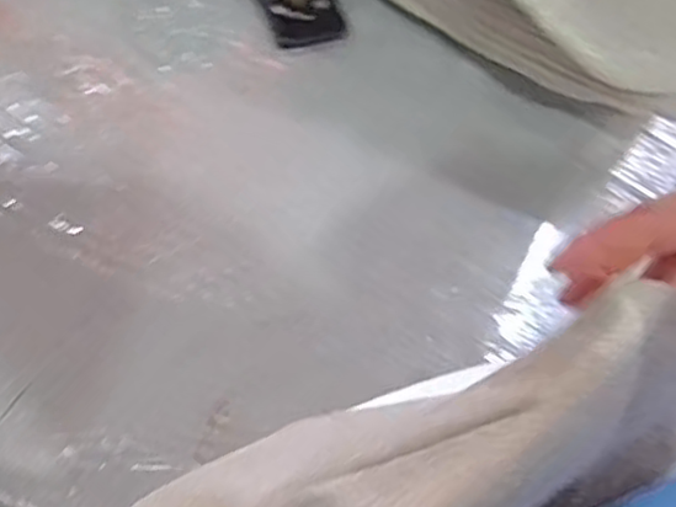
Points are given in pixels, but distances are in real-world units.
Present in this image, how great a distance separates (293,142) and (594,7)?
10.93 inches

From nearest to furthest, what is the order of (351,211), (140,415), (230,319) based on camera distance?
(140,415) < (230,319) < (351,211)

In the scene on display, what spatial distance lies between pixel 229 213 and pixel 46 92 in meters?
0.228

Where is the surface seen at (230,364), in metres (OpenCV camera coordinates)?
(-0.093, 0.096, 0.656)

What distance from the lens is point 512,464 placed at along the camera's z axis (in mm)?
354

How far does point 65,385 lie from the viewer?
60.5 cm

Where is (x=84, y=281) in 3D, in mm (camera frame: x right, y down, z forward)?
(-223, 25, 652)

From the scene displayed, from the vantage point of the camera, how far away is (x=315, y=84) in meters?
0.812

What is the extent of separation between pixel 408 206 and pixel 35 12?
0.438 meters

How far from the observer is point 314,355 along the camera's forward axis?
675mm

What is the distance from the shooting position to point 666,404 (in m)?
0.416

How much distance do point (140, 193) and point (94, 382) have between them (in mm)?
186

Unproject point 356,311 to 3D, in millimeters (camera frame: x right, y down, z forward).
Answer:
(12, 53, 700)

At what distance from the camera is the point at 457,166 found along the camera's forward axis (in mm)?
795

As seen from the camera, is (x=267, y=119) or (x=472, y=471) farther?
(x=267, y=119)

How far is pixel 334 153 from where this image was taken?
77.9 centimetres

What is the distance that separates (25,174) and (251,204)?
214 millimetres

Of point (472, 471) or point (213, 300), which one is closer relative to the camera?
point (472, 471)

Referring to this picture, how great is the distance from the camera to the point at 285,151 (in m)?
0.760

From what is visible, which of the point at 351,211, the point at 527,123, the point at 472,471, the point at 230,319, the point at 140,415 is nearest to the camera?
the point at 472,471

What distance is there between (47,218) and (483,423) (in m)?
0.449

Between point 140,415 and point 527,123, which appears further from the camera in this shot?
point 527,123

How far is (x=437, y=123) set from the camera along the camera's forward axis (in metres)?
0.811
